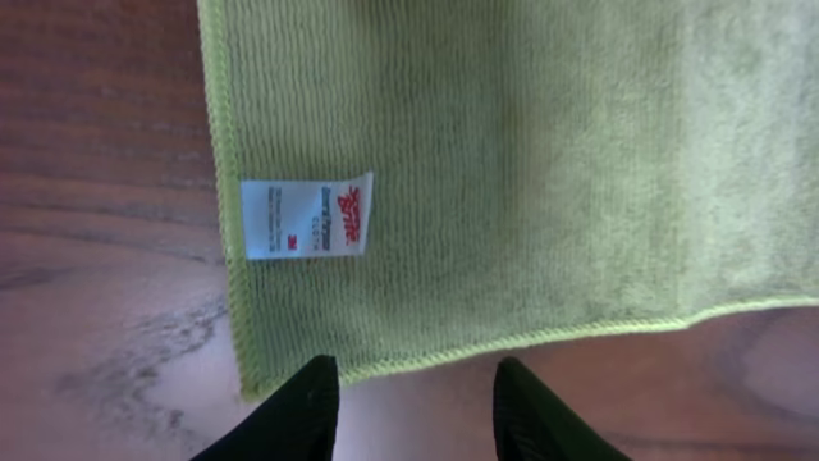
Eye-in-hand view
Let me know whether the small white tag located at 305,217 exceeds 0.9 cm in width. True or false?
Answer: true
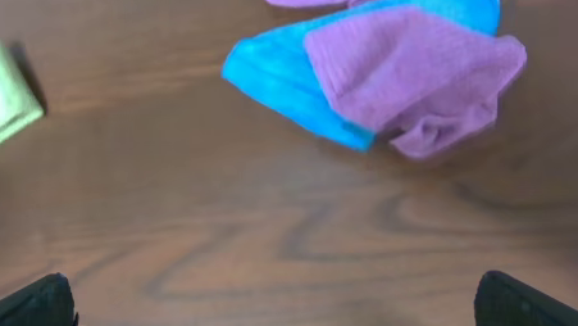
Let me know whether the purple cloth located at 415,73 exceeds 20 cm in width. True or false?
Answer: false
